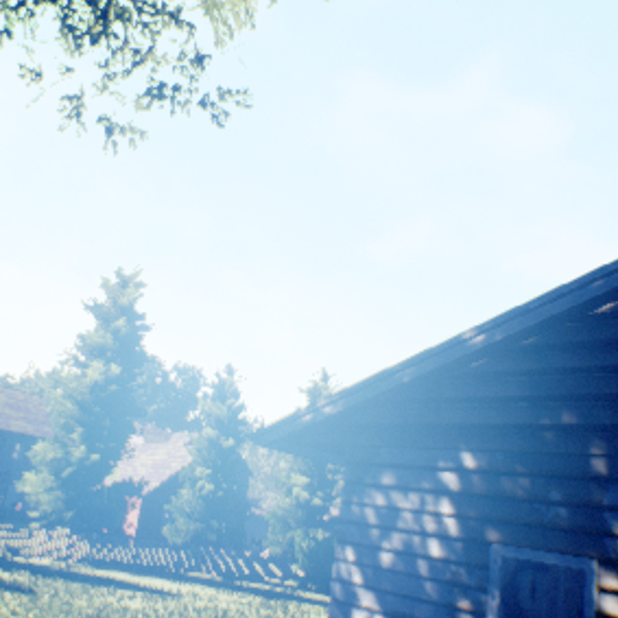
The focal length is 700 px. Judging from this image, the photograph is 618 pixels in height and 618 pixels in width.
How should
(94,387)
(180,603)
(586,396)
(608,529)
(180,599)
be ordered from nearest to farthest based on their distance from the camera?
(608,529) → (586,396) → (180,603) → (180,599) → (94,387)

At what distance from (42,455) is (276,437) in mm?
24679

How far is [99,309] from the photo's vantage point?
33186mm

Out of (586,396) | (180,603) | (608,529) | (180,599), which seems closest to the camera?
(608,529)

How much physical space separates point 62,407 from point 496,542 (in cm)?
2812

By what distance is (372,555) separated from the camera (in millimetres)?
8284

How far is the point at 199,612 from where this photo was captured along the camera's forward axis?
69.9 ft

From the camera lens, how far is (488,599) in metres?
7.18

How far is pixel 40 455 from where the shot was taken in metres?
29.6

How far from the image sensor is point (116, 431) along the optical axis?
32.6 m

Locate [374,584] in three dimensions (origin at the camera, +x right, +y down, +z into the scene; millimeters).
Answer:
(699, 3186, 8138)

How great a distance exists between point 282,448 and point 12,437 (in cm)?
5907

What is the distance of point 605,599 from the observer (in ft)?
21.3

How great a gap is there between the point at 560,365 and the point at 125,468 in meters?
53.2

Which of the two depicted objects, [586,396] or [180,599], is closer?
[586,396]

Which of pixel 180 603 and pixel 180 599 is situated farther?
pixel 180 599

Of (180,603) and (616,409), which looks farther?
(180,603)

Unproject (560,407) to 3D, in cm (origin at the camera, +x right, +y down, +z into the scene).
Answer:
(243, 100, 732)

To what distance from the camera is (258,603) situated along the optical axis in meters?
25.9

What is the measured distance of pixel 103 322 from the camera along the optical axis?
33533 millimetres

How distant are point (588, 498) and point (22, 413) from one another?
65416 mm

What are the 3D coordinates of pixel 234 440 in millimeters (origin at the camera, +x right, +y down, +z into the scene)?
(-4138, 7042, 36721)

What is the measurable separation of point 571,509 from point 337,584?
9.84ft
